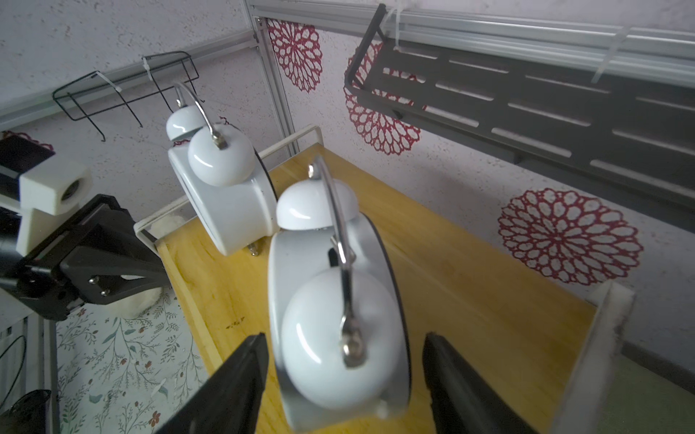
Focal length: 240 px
From the camera, how far is the point at <197, 283>? No need to be exact. The estimated depth of the point at <197, 283> from the camera is 20 cm.
Is the point at <211, 233> more in the foreground than the point at <375, 47>? Reply YES or NO. YES.
Which one's nearer, the point at <113, 342> or the point at <91, 270>? Between the point at <113, 342> and the point at <91, 270>, the lens is nearest to the point at <91, 270>.
